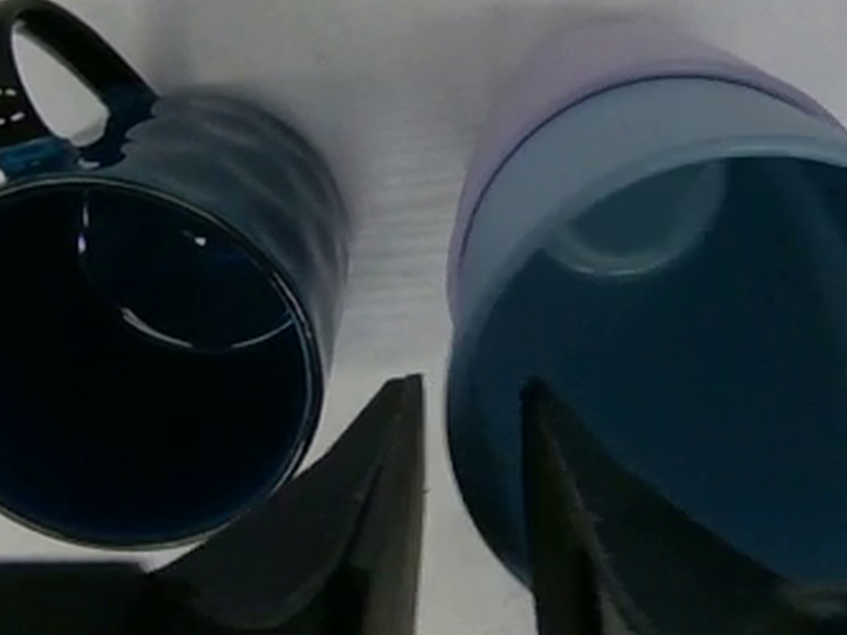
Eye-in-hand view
Identify whether the blue cup at 782,327 is left or right of the gripper in the image.
1) left
2) right
Answer:
2) right
Which way is the navy mug from the fingertips, left or right, and how far?
1) 98 mm right
2) 98 mm left
Answer:
2) 98 mm left
how much further forward from the fingertips to the blue cup at 782,327
1) 24 mm
2) 12 mm
Answer:
1) 24 mm
Give the along-axis distance from the fingertip plane to the navy mug.
1) 236 mm
2) 71 mm
3) 129 mm
4) 39 mm
Answer:
2) 71 mm
